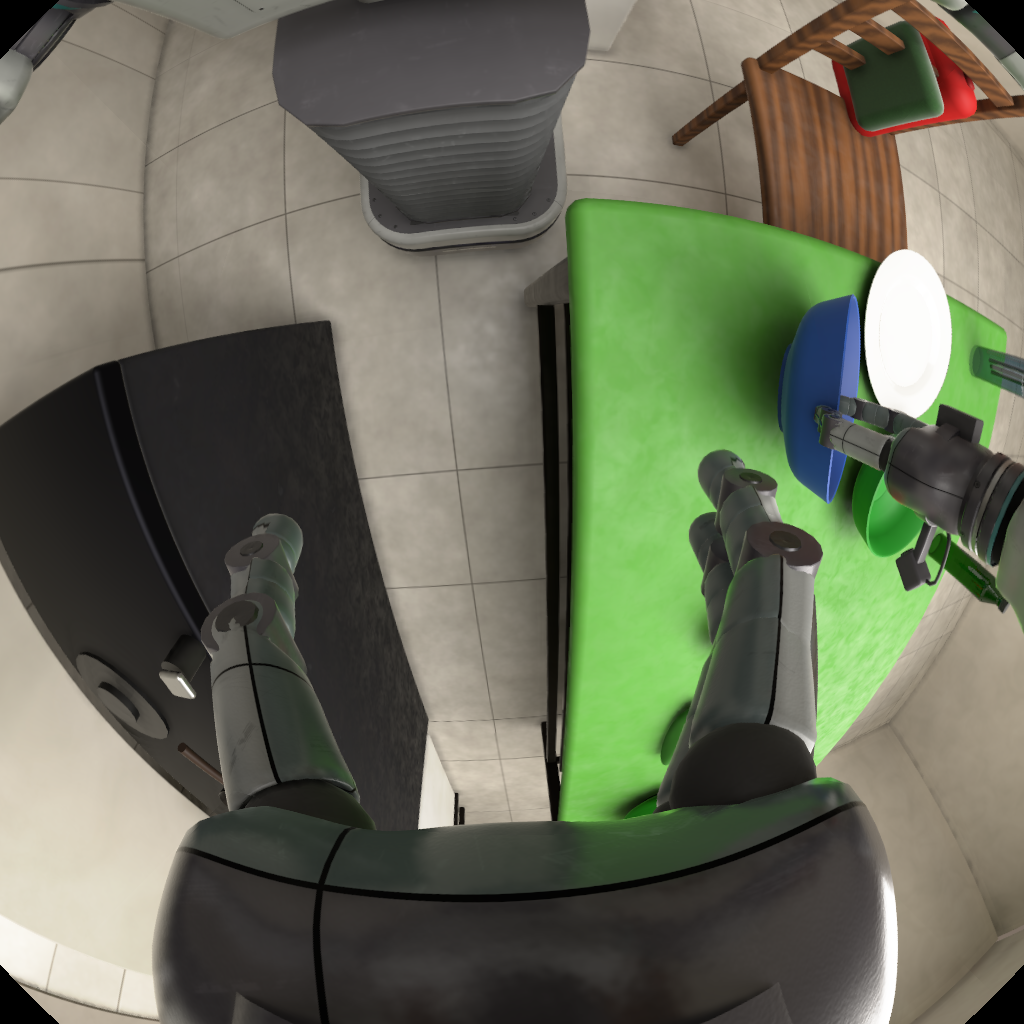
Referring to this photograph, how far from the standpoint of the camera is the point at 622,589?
534 mm

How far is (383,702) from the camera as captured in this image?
4.202ft

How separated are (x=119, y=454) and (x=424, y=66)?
540mm

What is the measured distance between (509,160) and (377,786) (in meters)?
1.560

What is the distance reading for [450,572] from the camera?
1.478 metres

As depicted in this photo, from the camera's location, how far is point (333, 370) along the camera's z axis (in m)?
1.084

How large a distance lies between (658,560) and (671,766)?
0.484 m

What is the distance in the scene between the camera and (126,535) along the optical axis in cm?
38.3

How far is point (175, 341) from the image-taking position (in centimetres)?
100.7

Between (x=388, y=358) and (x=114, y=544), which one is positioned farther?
(x=388, y=358)

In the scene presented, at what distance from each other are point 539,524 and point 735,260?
43.90 inches

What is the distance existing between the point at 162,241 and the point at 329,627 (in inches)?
56.64

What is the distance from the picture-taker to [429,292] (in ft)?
3.409

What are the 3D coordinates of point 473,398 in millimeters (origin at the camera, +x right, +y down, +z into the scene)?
(-115, -338, 1193)

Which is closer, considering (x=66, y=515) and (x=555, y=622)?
(x=66, y=515)

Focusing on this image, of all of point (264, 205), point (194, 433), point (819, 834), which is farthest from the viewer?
point (264, 205)

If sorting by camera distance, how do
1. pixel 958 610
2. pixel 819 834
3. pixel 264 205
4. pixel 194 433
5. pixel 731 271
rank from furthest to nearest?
pixel 958 610
pixel 264 205
pixel 194 433
pixel 731 271
pixel 819 834

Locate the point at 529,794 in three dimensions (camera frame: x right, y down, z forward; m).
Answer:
(0.122, 1.970, 2.406)

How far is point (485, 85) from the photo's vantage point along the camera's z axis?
0.753 ft

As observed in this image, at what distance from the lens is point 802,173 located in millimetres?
472

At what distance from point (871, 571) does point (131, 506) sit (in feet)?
3.900

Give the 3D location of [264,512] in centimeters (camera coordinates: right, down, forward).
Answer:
(-48.8, 0.1, 71.3)

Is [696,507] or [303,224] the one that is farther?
[303,224]
